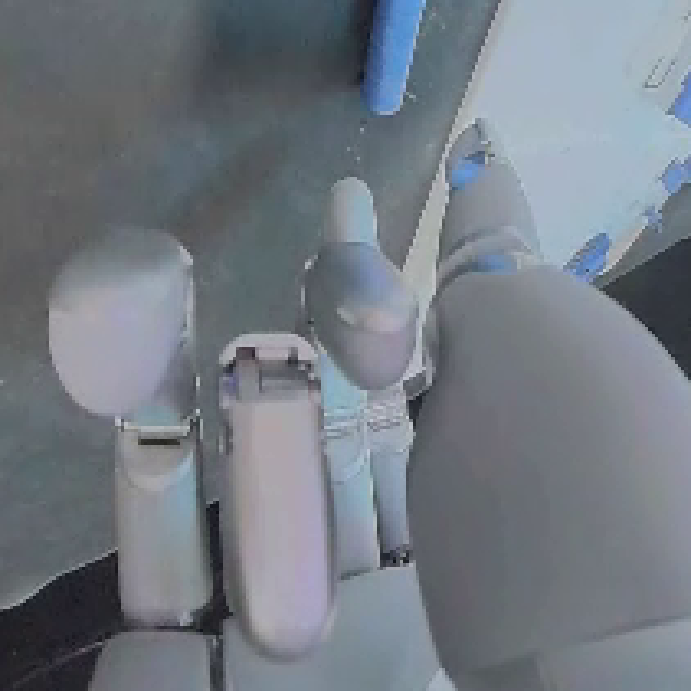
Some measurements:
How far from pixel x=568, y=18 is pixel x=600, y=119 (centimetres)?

9.0 centimetres.

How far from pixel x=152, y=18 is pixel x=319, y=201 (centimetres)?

9.2 centimetres.

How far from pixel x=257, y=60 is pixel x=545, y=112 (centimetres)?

14.3 centimetres.

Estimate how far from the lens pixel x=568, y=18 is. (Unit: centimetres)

14.3 centimetres.

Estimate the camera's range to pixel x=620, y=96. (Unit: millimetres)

201 millimetres.

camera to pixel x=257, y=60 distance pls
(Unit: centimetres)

11.9 centimetres.

